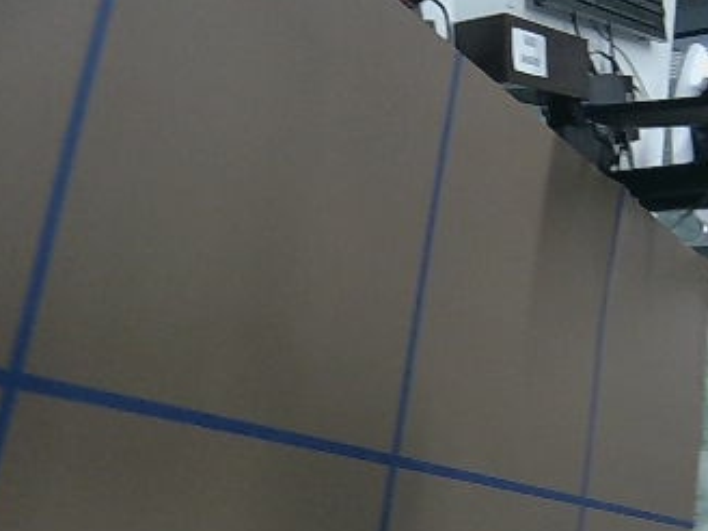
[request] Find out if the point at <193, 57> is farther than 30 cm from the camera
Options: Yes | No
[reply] Yes
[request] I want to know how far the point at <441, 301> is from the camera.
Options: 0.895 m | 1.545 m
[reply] 0.895 m
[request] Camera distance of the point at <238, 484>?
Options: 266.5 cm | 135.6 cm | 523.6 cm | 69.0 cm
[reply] 69.0 cm
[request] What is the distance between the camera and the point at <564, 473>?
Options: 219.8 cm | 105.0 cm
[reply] 105.0 cm
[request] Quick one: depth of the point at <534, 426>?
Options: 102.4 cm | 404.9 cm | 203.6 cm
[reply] 102.4 cm
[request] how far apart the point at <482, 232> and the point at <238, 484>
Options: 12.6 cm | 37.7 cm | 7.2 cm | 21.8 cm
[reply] 37.7 cm
